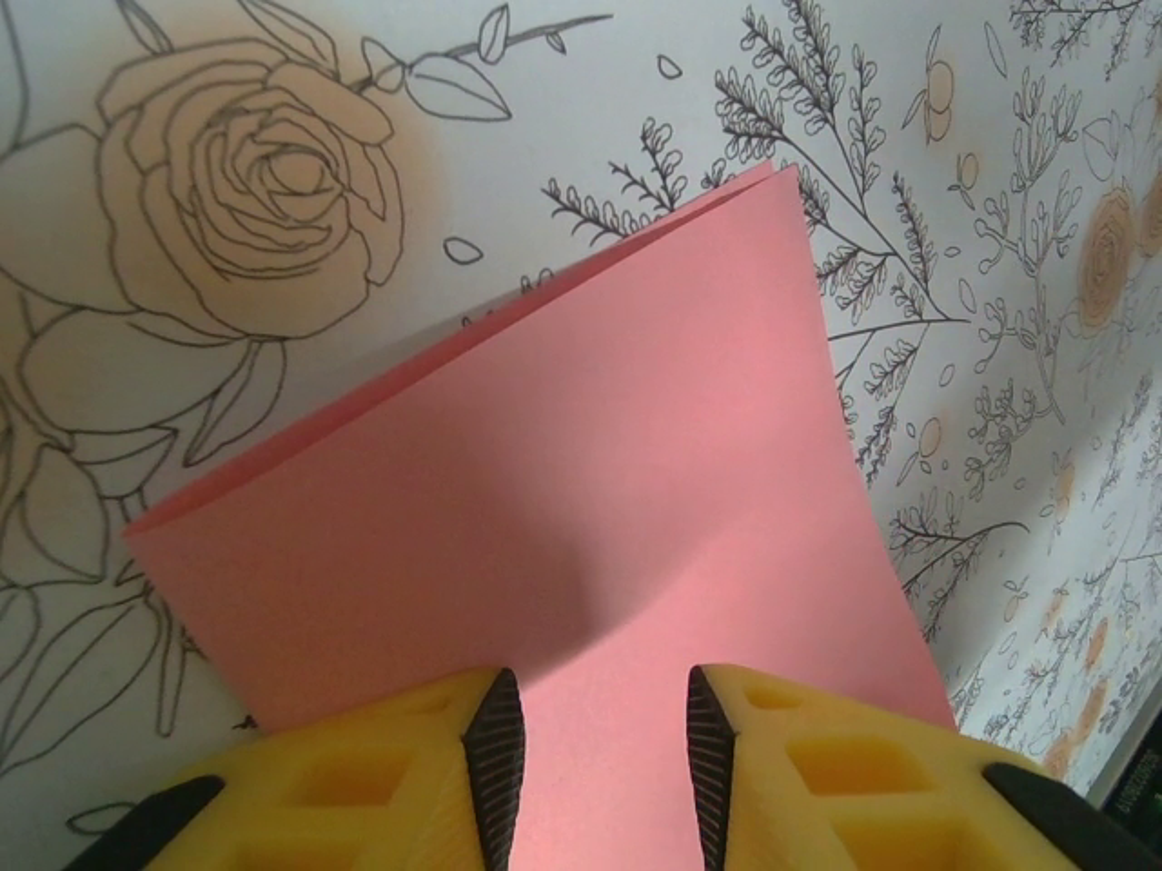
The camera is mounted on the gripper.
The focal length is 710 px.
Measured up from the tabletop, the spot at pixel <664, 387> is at 0.0 cm.
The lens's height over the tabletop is 7.2 cm.
